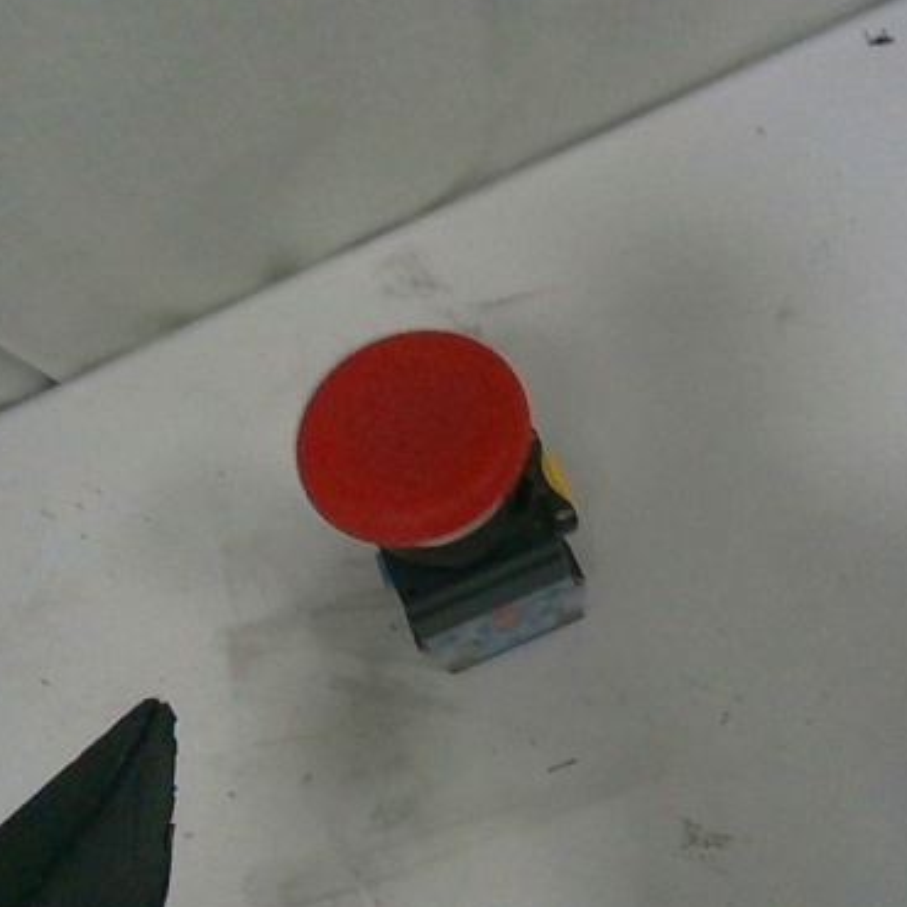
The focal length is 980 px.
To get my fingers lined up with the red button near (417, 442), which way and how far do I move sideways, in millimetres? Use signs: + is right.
-14
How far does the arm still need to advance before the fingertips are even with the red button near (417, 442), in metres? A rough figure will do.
0.06
